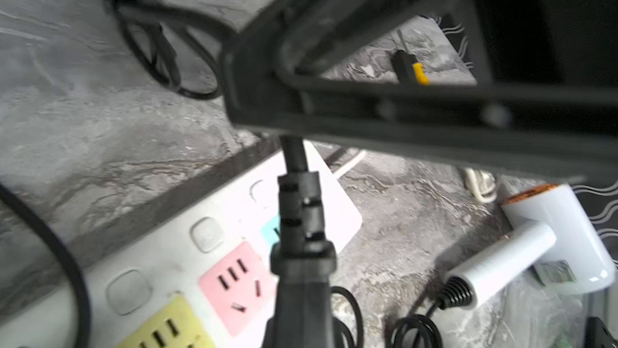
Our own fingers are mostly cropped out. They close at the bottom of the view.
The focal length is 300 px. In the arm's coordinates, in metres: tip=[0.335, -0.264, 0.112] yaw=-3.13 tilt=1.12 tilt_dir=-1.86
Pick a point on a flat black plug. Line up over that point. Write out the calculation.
Flat black plug: at (302, 311)
Going straight down, the gripper lands at: (233, 338)
Error right in the image ≈ -0.012 m (measured in the arm's xy plane; from this camera angle, the point appears right of the landing spot)
Error up in the image ≈ 0.001 m
Image right, in the arm's axes = (cos(yaw), sin(yaw)) = (cos(-3.13), sin(-3.13)) = (-1.000, -0.012)
Image up, in the arm's axes = (-sin(yaw), cos(yaw)) = (0.012, -1.000)
Move = error right × image right + error up × image up = -0.012 × (-1.000, -0.012) + 0.001 × (0.012, -1.000) = (0.012, -0.001) m
Target = tip + move = (0.335, -0.264) + (0.012, -0.001) = (0.347, -0.265) m
Length of the move = √(0.012² + (-0.001)²) = 0.012 m
Already lined up (within 0.02 m)? 0.012 < 0.02, so yes
